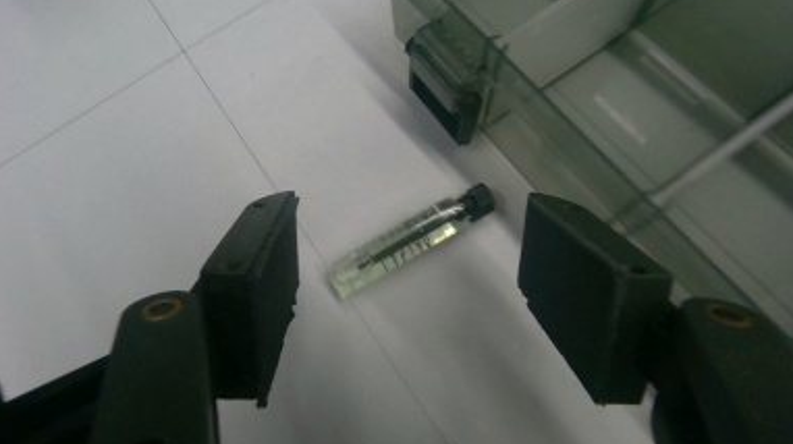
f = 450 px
the small vial seen at (441, 220) length estimate:
5 centimetres
the small vial seen at (441, 220) range from camera:
13 centimetres
